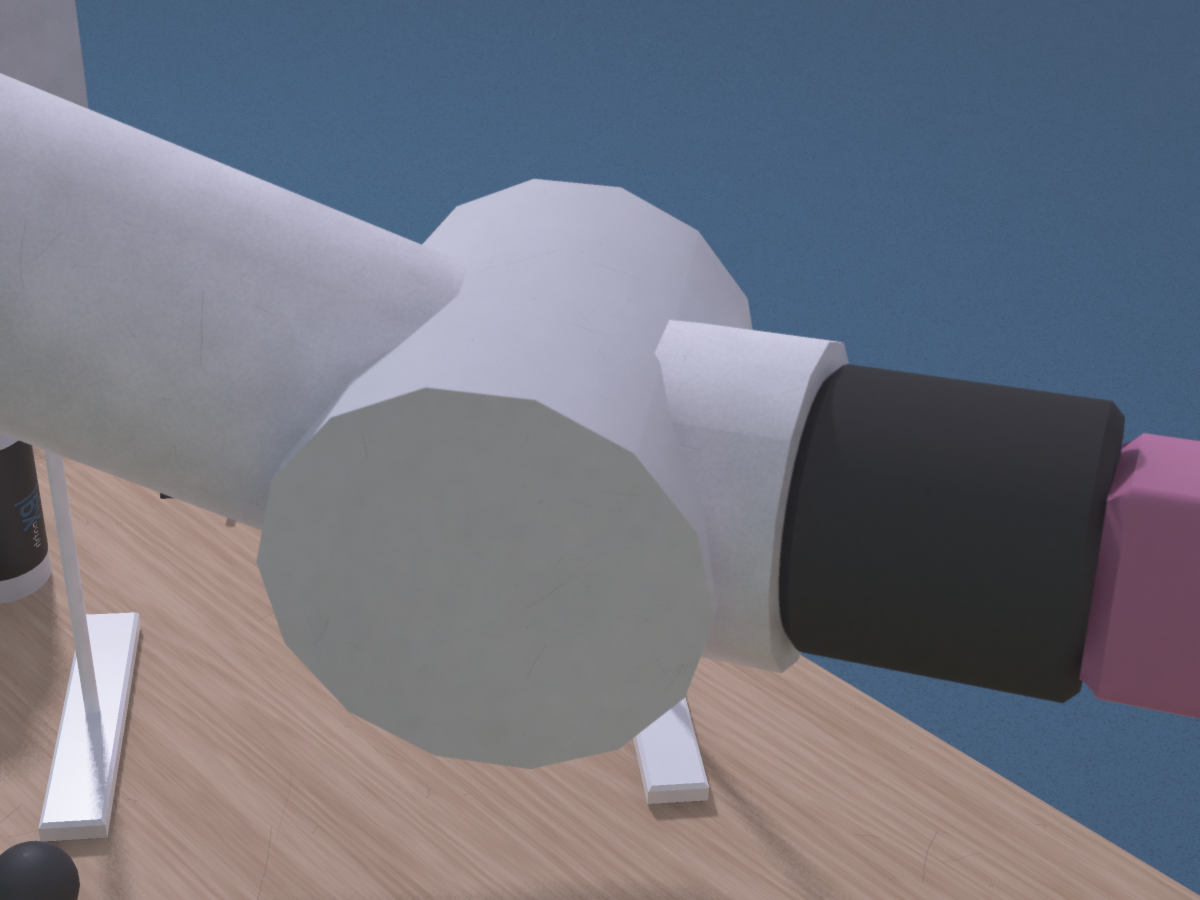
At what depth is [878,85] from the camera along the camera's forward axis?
351.1cm

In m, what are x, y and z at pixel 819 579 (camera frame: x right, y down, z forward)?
(0.047, 0.027, 0.359)

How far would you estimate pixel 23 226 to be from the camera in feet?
1.165

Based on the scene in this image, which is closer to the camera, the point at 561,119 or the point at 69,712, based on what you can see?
the point at 69,712

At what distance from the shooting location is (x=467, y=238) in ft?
1.356

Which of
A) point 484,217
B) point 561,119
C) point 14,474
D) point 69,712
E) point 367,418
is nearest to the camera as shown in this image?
point 367,418

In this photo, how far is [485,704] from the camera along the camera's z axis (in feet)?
1.256

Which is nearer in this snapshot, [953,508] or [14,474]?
[953,508]

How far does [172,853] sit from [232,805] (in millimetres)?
39

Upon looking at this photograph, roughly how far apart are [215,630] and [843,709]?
1.121 ft

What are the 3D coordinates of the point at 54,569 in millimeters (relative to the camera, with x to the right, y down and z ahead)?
(-311, 68, 963)

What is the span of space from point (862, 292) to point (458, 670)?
93.62 inches

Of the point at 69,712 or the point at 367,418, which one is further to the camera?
the point at 69,712

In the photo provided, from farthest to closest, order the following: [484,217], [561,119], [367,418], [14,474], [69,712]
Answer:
[561,119]
[14,474]
[69,712]
[484,217]
[367,418]

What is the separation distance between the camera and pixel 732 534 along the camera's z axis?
1.172 ft

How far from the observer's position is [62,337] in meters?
0.359

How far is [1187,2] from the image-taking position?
13.451 ft

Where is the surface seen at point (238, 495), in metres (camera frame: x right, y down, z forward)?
(-0.081, 0.010, 0.379)

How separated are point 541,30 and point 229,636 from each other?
2979 mm

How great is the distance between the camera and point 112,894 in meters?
0.761

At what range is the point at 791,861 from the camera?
796mm

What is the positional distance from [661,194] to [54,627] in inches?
85.76

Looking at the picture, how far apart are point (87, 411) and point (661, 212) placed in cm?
15.1
